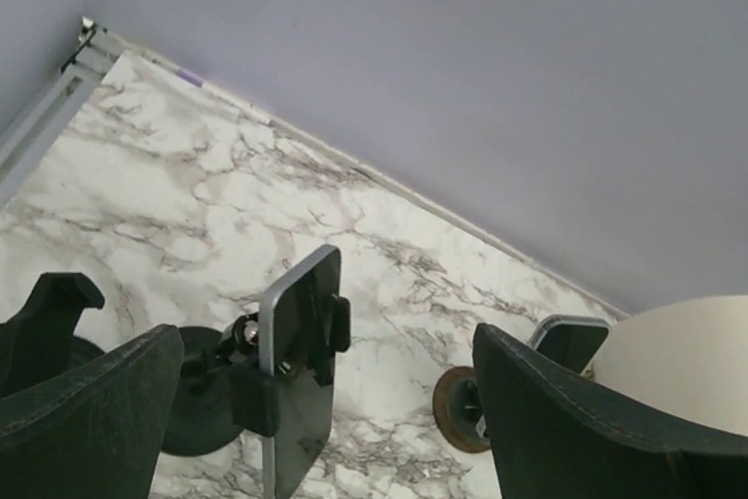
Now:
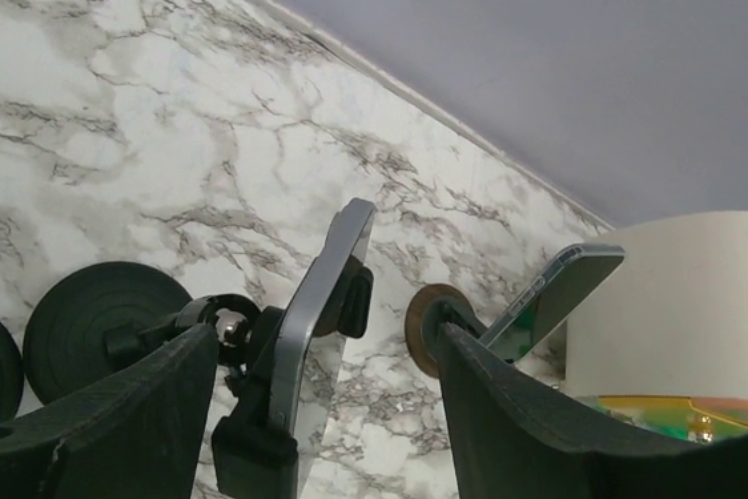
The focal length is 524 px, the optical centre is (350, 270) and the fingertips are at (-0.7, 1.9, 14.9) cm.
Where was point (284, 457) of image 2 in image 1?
[266, 386]
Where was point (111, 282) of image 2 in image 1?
[191, 340]
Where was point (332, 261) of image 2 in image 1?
[299, 269]
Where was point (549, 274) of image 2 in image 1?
[537, 338]
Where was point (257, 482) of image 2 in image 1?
[246, 400]
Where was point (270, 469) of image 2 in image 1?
[255, 389]
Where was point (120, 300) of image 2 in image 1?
[196, 353]
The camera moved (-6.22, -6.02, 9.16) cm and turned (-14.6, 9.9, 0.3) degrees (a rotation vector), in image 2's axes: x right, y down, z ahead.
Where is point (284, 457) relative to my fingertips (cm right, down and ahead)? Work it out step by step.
In image 1: (266, 386)
Lens distortion: small
Corrected for the turn = (266, 386) rotated by (14.6, -9.9, -0.3) degrees = (173, 253)
Parallax in y = 253 - 457 = -204 px
Pixels from centre = 253 - 270 = -17 px
Depth = (focal length × move down - pixels from centre × move ahead) / parallax = (524 × (-6.02) - (-17) × 9.16) / (-204) = (-3154.48 - (-155.72)) / (-204) = -2998.76 / (-204) = 14.7 cm
Right of the camera = (x - centre x) × depth / focal length = (284 - 350) × 14.7 / 524 = -1.9 cm
Down from the camera = (y - centre y) × depth / focal length = (457 - 270) × 14.7 / 524 = 5.2 cm
Offset = (right, down, depth) - fingertips = (-1.9, 5.2, 14.7) - (-0.7, 1.9, 14.9) = (-1.2, 3.3, -0.2) cm
Between the fingers? no
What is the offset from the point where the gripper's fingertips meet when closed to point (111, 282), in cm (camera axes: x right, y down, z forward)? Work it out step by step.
In image 1: (191, 340)
Lens distortion: small
Corrected for the turn = (191, 340) rotated by (14.6, -9.9, -0.3) degrees = (86, 207)
Parallax in y = 207 - 282 = -75 px
Pixels from centre = 207 - 270 = -63 px
Depth = (focal length × move down - pixels from centre × move ahead) / parallax = (524 × (-6.02) - (-63) × 9.16) / (-75) = (-3154.48 - (-577.08)) / (-75) = -2577.4 / (-75) = 34.4 cm
Right of the camera ≈ -15.8 cm
Down from the camera ≈ 0.8 cm
Offset = (right, down, depth) - fingertips = (-15.8, 0.8, 34.4) - (-0.7, 1.9, 14.9) = (-15.1, -1.1, 19.5) cm
Between the fingers? no
